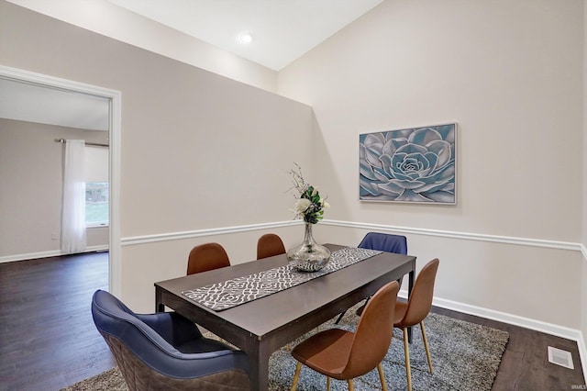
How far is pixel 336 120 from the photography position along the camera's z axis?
14.1ft

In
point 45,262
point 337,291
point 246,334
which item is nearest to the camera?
point 246,334

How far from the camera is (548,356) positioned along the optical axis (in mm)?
2377

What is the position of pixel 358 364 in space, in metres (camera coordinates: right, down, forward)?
(0.30, 0.78, 1.38)

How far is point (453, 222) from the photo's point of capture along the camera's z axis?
331 cm

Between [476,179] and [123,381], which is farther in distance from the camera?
[476,179]

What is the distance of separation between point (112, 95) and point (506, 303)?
4.18 m

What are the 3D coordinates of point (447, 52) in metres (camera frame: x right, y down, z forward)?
(1.70, -1.58, 3.30)

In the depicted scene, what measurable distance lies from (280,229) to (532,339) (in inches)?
113

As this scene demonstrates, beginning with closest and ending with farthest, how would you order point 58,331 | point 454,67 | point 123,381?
point 123,381 < point 58,331 < point 454,67

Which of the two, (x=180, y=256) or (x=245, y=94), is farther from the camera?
(x=245, y=94)

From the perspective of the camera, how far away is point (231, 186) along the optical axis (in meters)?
3.49

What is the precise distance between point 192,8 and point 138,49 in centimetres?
122

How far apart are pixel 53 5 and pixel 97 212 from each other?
14.7 feet

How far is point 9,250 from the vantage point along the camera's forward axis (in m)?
5.17

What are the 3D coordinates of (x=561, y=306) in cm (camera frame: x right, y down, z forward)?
(245, 101, 272)

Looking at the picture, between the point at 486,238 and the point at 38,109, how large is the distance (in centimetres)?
671

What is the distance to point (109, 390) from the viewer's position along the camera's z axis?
1.92 meters

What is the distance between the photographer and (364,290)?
6.13 ft

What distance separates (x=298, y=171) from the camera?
14.3 feet

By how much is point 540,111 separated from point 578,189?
77 cm

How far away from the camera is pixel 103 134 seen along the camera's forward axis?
6359 mm

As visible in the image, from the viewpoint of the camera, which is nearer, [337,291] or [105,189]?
[337,291]
